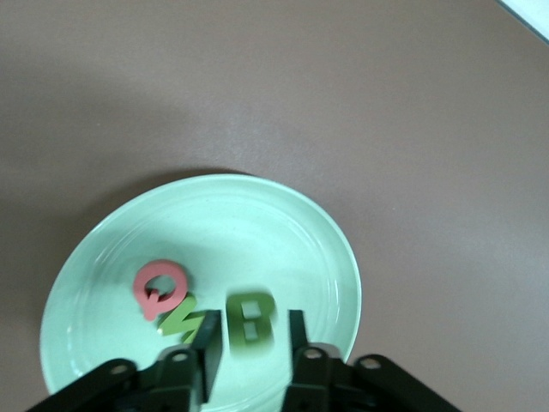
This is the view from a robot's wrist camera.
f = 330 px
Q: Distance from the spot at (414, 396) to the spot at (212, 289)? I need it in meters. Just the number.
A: 0.150
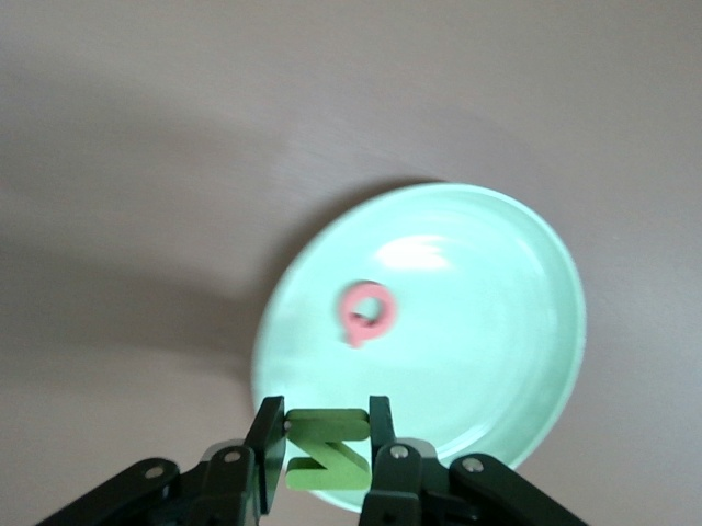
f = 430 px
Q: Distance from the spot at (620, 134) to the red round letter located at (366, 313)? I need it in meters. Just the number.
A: 0.197
